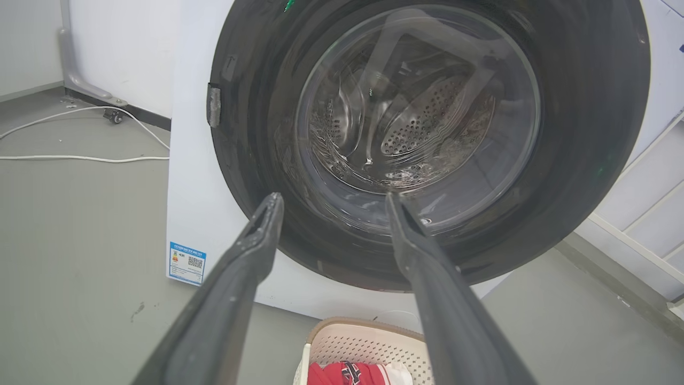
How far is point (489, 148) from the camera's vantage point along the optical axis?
37.4 centimetres

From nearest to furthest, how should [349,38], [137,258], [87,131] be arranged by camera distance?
[349,38] < [137,258] < [87,131]

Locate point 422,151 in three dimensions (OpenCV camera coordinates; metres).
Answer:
(0.125, -0.053, 0.413)

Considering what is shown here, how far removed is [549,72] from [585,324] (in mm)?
1155

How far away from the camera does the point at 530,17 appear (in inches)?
9.78

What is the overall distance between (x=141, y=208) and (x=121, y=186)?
113 mm

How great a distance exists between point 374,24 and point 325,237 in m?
0.30

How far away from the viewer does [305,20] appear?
26.8 centimetres

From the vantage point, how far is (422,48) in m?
0.32

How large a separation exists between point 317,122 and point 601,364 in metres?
1.20

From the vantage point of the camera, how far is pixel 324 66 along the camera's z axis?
1.038 ft

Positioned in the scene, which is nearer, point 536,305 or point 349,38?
point 349,38

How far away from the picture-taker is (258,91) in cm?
30.4

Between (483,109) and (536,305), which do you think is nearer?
(483,109)

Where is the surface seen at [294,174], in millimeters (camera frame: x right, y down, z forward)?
(-71, -15, 385)

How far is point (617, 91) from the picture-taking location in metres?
0.26

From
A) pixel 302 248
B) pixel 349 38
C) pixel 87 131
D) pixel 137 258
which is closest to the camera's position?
pixel 349 38

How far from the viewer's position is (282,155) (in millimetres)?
364

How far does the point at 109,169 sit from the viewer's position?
772 mm

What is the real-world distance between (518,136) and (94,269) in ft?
2.76

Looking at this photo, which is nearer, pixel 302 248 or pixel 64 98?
pixel 302 248

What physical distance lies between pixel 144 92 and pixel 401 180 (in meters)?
1.03

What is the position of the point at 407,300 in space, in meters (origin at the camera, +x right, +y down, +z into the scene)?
(0.138, 0.246, 0.553)
